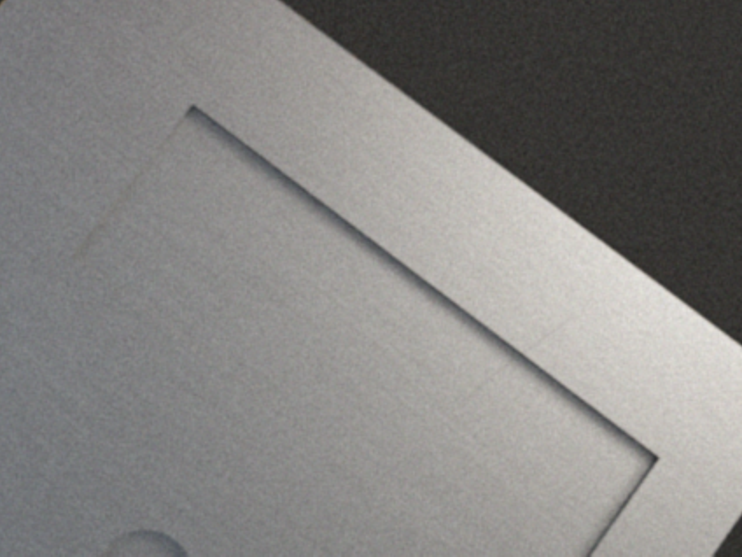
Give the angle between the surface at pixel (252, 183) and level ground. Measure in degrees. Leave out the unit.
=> 0
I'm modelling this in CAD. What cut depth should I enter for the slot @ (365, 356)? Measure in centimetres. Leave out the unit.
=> 0.4
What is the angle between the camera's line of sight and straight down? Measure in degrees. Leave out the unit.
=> 7
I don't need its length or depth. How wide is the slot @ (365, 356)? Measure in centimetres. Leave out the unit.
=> 4.1
